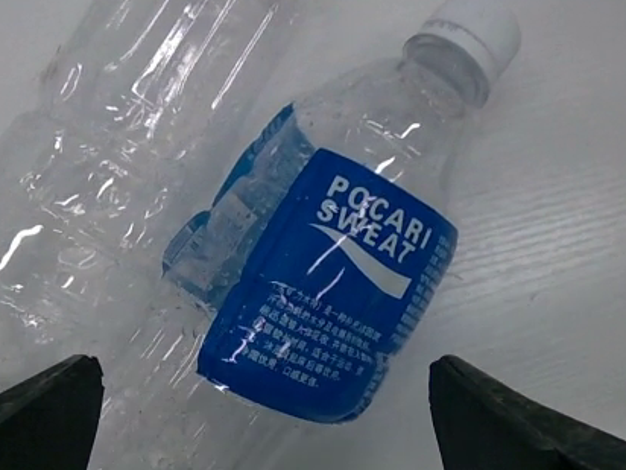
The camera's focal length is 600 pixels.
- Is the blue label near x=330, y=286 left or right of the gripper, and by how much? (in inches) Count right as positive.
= 0.7
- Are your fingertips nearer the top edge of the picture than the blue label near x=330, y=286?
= no
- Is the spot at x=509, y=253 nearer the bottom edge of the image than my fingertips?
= no
